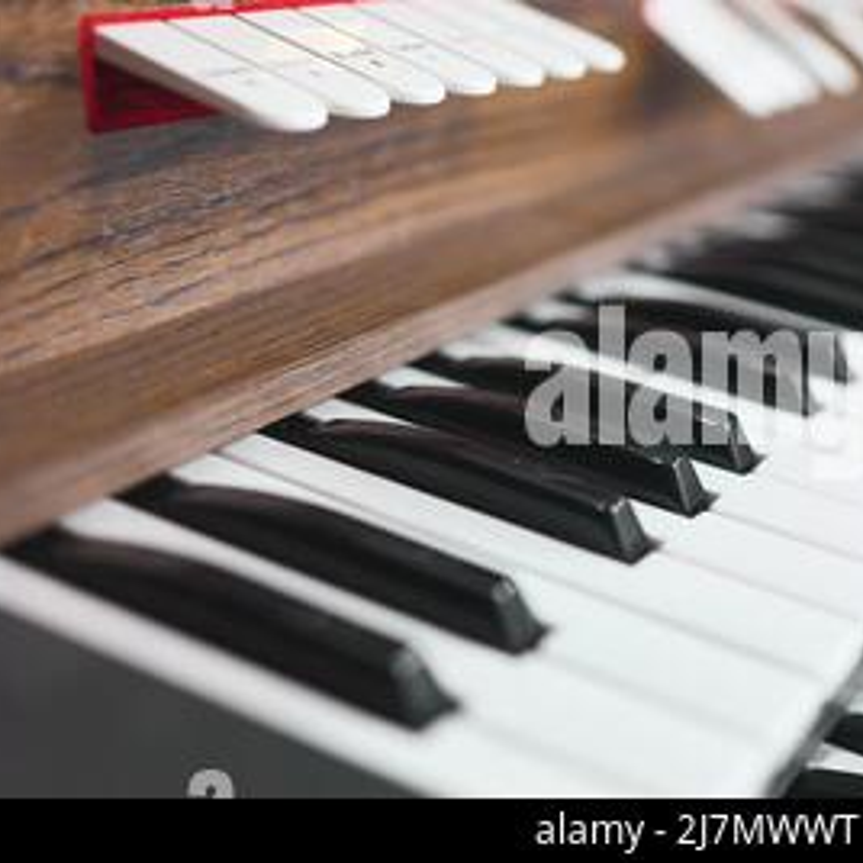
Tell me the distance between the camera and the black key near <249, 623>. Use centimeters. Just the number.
40.6

